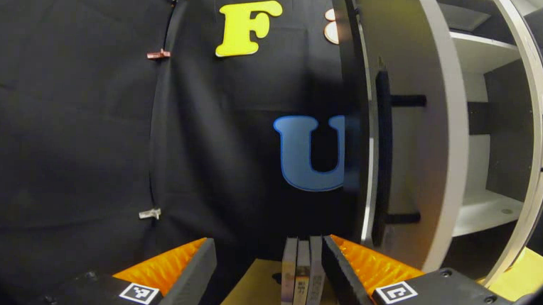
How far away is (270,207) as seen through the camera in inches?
34.18

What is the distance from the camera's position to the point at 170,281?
0.09 metres

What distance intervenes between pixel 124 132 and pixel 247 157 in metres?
0.46

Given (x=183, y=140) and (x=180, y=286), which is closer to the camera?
(x=180, y=286)

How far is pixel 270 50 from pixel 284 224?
0.79 metres

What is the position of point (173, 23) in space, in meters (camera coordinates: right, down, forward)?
(-0.443, -0.652, 0.796)

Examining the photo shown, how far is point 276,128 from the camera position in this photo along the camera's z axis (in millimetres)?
838

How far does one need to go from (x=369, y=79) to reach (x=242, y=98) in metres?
0.58

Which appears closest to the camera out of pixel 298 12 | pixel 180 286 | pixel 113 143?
pixel 180 286

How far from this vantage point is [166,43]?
2.597ft

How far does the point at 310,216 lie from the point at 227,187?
1.156ft

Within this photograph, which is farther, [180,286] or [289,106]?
[289,106]

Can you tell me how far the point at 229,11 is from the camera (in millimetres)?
806

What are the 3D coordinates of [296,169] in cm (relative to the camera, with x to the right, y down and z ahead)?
(9.2, 7.2, 84.7)

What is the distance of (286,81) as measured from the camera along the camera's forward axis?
2.682ft

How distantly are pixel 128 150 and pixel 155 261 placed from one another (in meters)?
0.71

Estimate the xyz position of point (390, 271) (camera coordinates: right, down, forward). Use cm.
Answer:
(6.1, 7.2, 9.1)

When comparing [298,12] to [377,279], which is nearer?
[377,279]

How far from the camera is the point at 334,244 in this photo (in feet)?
0.44

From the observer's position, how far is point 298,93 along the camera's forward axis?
2.681 feet

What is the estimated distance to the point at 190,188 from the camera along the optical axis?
2.830 ft

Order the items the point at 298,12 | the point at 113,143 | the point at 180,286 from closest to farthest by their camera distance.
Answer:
the point at 180,286
the point at 113,143
the point at 298,12

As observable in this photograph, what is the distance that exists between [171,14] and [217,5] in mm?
223
